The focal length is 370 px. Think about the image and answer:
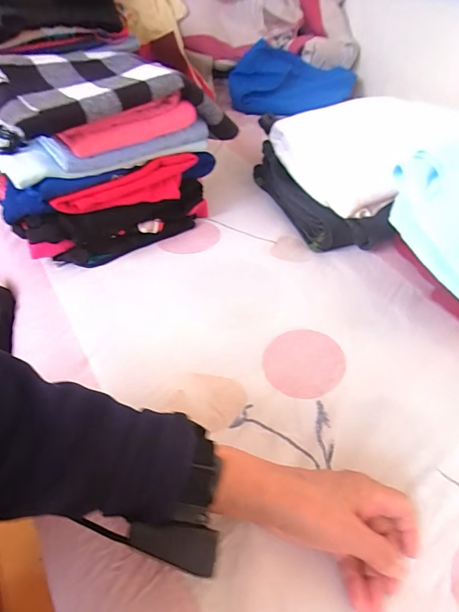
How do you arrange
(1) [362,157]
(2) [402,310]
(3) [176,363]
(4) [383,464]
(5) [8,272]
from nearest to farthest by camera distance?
(4) [383,464] → (3) [176,363] → (2) [402,310] → (5) [8,272] → (1) [362,157]

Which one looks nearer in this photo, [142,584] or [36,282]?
[142,584]

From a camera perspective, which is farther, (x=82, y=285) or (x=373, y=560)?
(x=82, y=285)

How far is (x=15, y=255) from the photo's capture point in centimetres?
61.3

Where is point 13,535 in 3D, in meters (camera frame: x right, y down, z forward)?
(-0.415, 0.440, 0.711)

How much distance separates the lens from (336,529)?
0.279 m

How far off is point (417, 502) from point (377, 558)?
91 mm

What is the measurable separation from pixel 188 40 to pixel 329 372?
0.877 metres

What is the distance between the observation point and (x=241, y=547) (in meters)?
0.316

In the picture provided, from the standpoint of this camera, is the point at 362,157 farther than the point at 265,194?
Yes

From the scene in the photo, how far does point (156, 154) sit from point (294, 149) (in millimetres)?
296

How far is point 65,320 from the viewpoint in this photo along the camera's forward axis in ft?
1.619

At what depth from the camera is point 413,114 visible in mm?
751

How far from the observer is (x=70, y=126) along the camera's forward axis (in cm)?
44.2

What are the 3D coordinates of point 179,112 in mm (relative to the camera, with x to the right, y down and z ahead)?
(-68, -265, 508)

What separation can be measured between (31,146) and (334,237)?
454 millimetres

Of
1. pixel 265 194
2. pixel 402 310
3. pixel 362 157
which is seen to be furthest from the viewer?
pixel 362 157

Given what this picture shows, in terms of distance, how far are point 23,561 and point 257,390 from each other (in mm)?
632

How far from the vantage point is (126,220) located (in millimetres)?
552

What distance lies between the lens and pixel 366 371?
0.440m

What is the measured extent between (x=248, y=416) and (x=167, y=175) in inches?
14.26

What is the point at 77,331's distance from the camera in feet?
1.573

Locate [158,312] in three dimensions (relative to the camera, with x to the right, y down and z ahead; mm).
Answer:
(-96, 9, 501)
